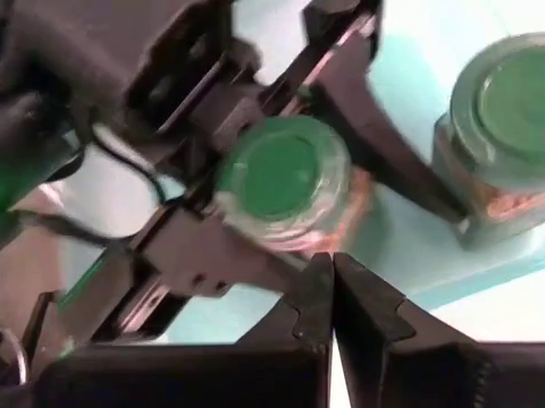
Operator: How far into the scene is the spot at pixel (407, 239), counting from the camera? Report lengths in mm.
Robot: The z-distance from the camera to the spot at pixel (407, 239) is 206 mm.
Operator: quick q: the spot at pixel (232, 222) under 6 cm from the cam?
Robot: no
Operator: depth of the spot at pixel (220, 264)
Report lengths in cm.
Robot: The spot at pixel (220, 264) appears at a camera distance of 14.1 cm.
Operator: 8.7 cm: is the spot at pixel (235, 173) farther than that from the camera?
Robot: yes
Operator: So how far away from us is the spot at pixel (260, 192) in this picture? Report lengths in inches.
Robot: From where the picture was taken, the spot at pixel (260, 192) is about 4.9 in away.
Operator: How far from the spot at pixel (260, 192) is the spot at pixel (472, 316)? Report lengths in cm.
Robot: Measured point to point, the spot at pixel (472, 316) and the spot at pixel (260, 192) are 13.5 cm apart.
